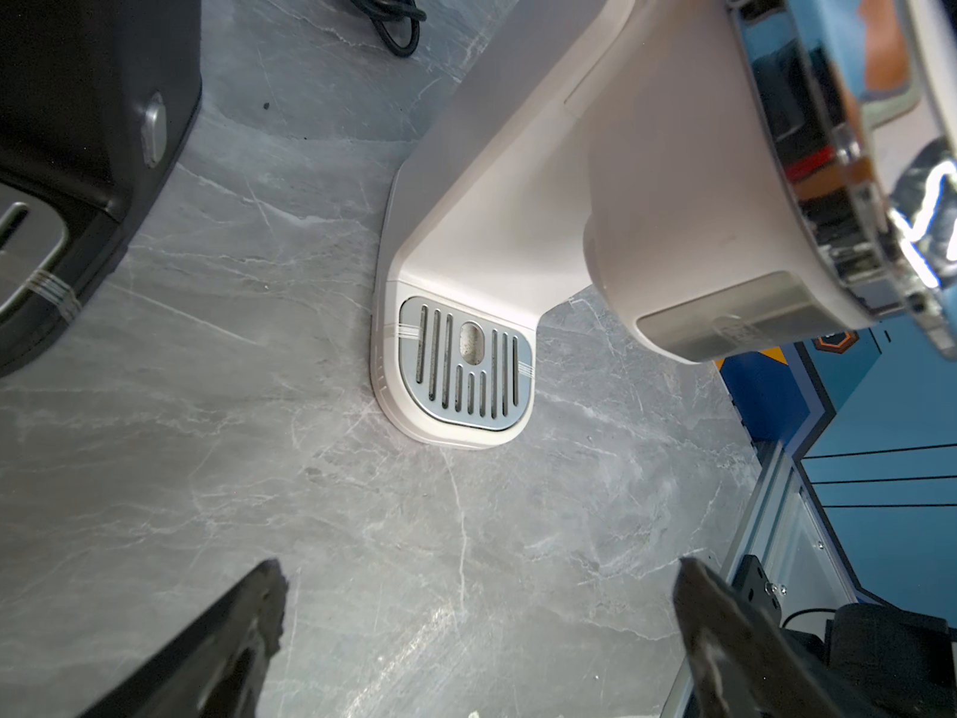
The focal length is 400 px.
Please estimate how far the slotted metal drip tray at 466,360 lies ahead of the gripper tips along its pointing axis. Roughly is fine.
roughly 17 centimetres
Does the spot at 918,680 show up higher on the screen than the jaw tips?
no
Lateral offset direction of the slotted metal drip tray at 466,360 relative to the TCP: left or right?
left
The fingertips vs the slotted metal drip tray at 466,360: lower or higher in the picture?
lower
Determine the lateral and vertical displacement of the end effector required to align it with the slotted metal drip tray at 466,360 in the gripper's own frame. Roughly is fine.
left 1 centimetre, down 3 centimetres
